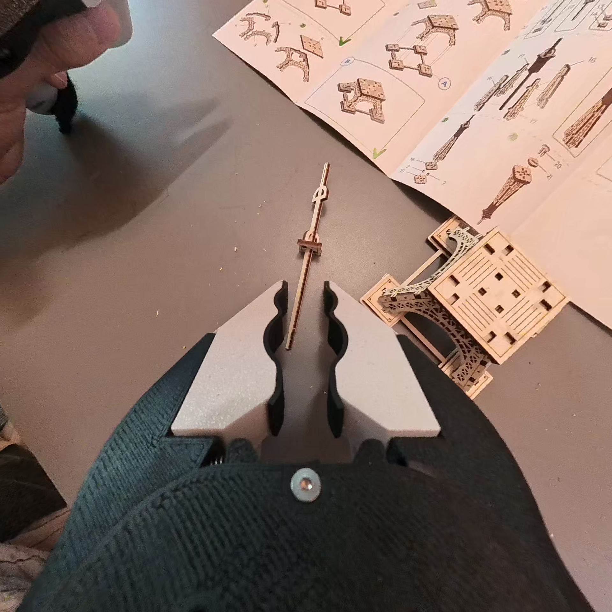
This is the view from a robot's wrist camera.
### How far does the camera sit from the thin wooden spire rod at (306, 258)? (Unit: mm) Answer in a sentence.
Along the camera's viewing axis, the thin wooden spire rod at (306, 258) is 159 millimetres out.

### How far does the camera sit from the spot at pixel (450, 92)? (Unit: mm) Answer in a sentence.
Along the camera's viewing axis, the spot at pixel (450, 92) is 169 millimetres out.

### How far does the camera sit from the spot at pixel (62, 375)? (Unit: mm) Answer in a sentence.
Along the camera's viewing axis, the spot at pixel (62, 375) is 158 millimetres out.

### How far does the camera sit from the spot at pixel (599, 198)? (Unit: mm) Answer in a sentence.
Along the camera's viewing axis, the spot at pixel (599, 198) is 142 millimetres out.

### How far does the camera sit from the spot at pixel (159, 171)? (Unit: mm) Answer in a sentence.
Along the camera's viewing axis, the spot at pixel (159, 171) is 179 millimetres out.

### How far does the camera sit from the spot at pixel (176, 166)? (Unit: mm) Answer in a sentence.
Along the camera's viewing axis, the spot at pixel (176, 166) is 179 millimetres out.

